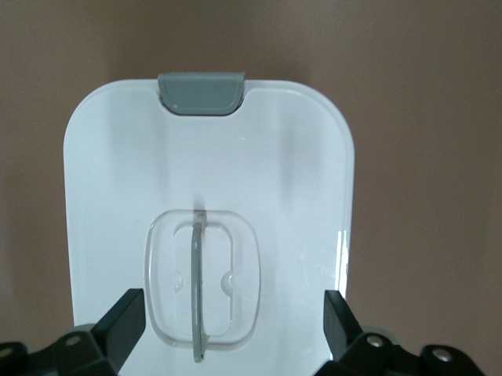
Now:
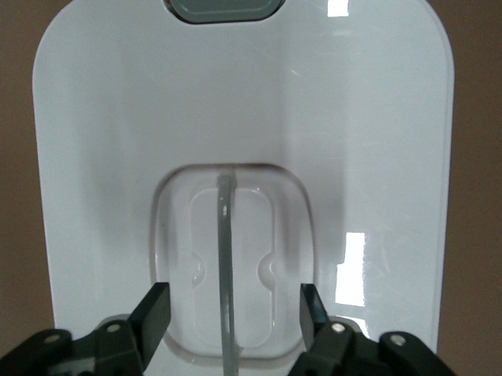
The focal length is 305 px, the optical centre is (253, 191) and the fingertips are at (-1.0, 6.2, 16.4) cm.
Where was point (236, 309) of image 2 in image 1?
[204, 309]
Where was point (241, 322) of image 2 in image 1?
[209, 318]
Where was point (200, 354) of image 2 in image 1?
[179, 340]
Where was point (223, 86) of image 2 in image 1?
[199, 158]
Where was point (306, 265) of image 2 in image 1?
[254, 280]
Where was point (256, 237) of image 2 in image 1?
[219, 260]
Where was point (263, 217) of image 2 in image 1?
[225, 246]
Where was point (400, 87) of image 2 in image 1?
[318, 165]
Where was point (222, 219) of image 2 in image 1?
[194, 250]
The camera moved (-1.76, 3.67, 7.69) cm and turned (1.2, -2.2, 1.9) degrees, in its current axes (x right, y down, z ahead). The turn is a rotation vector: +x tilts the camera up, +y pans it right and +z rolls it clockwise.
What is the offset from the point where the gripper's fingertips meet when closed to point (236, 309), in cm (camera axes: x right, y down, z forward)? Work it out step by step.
Match in image 1: (204, 309)
Lens distortion: small
Without the rotation = (204, 309) rotated by (-1.2, 2.2, -1.9) degrees = (220, 317)
Disparity in x = 220 - 236 = -16 px
Pixels from centre = 220 - 253 = -33 px
Depth = (focal length * move right - pixels from centre * move ahead) / disparity = (305 * (-1.76) - (-33) * 7.69) / (-16) = (-536.8 - (-253.77)) / (-16) = -283.03 / (-16) = 17.7 cm
Right of the camera = (x - centre x) * depth / focal length = (236 - 253) * 17.7 / 305 = -1.0 cm
Down from the camera = (y - centre y) * depth / focal length = (309 - 191) * 17.7 / 305 = 6.8 cm
From the fingertips = (right, down, depth) - fingertips = (-1.0, 6.8, 17.7) - (-1.0, 6.2, 16.4) = (0.0, 0.6, 1.3) cm
Is that point where the fingertips would close? maybe
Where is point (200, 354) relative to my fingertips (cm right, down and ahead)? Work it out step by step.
Match in image 1: (179, 340)
Lens distortion: small
Without the rotation = (179, 340) rotated by (-1.2, 2.2, -1.9) degrees = (196, 349)
Disparity in y = 349 - 354 = -5 px, too small to triangulate
Depth: about 19.5 cm
Right of the camera = (x - centre x) * depth / focal length = (200 - 253) * 19.5 / 305 = -3.4 cm
Down from the camera = (y - centre y) * depth / focal length = (354 - 191) * 19.5 / 305 = 10.4 cm
From the fingertips = (right, down, depth) - fingertips = (-3.4, 10.4, 19.5) - (-1.0, 6.2, 16.4) = (-2.4, 4.2, 3.1) cm
Is that point where the fingertips would close? no
